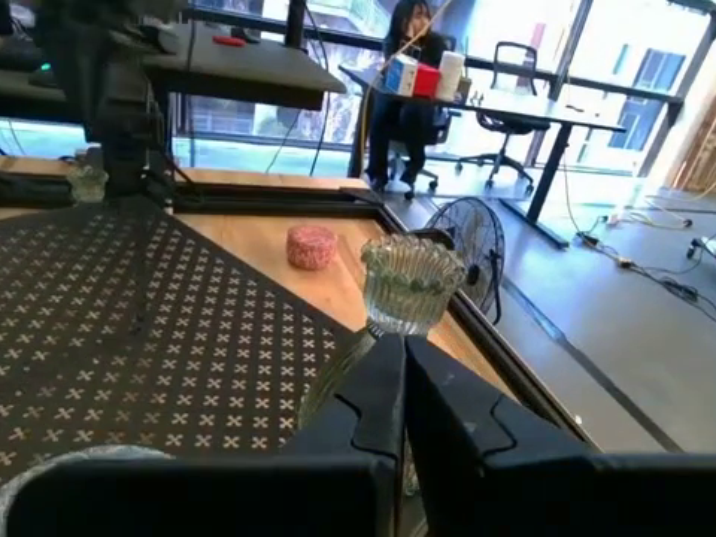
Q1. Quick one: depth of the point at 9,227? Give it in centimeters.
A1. The camera sees the point at 9,227 at a depth of 30.2 centimeters.

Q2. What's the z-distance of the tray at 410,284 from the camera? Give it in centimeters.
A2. The tray at 410,284 sits 16.2 centimeters from the camera.

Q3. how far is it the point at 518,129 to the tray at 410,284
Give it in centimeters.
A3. The distance of the point at 518,129 from the tray at 410,284 is about 372.7 centimeters.

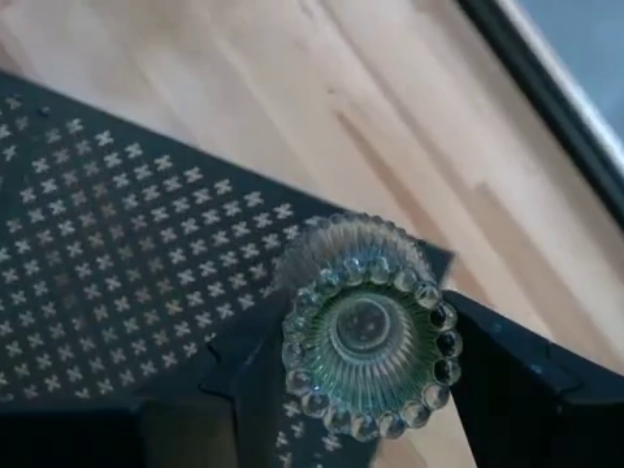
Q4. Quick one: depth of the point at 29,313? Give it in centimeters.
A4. The camera sees the point at 29,313 at a depth of 21.1 centimeters.

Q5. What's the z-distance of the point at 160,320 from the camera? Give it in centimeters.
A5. The point at 160,320 sits 20.8 centimeters from the camera.

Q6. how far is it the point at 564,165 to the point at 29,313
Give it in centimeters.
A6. The distance of the point at 564,165 from the point at 29,313 is about 38.1 centimeters.

